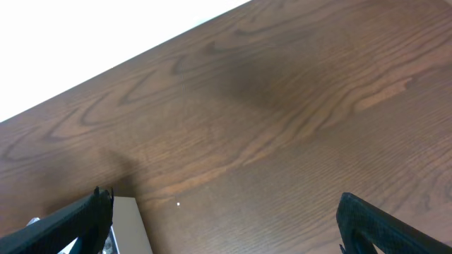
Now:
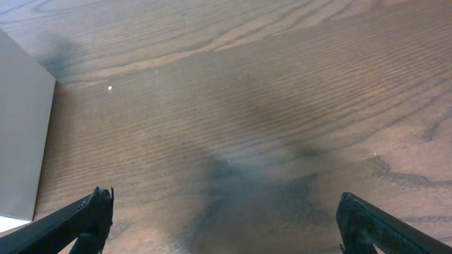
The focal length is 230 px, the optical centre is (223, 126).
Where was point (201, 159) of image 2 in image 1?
out of view
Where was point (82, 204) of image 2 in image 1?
on the gripper
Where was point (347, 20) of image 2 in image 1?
[331, 129]
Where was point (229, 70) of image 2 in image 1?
[257, 183]
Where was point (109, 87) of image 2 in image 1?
[178, 203]
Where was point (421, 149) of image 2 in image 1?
hidden
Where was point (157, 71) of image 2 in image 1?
[207, 187]
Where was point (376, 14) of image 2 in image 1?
[350, 122]
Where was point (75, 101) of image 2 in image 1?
[158, 217]
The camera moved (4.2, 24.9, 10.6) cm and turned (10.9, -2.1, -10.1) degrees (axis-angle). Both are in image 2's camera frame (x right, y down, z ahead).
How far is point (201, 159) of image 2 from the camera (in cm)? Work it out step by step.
Same point in image 1: out of view, so can't triangulate
Depth by eye ≈ 21.2 cm
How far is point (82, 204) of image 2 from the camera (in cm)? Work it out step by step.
Same point in image 1: it moves with the camera, so can't triangulate
Depth by eye ≈ 8.2 cm
